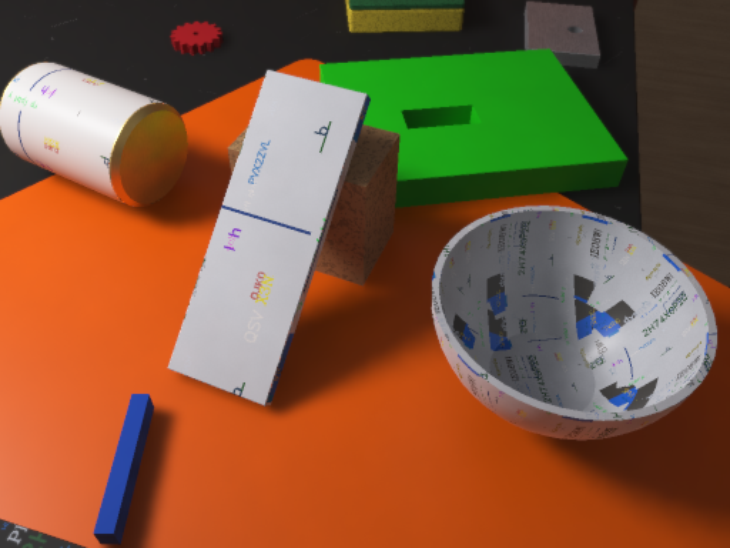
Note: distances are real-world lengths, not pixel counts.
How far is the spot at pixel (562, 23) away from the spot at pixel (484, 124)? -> 22 cm.
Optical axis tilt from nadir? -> 43 deg.
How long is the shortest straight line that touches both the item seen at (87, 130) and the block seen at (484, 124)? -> 11 cm.
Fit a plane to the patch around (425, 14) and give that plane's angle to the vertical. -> 1 deg.
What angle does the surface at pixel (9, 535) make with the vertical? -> 90 deg.
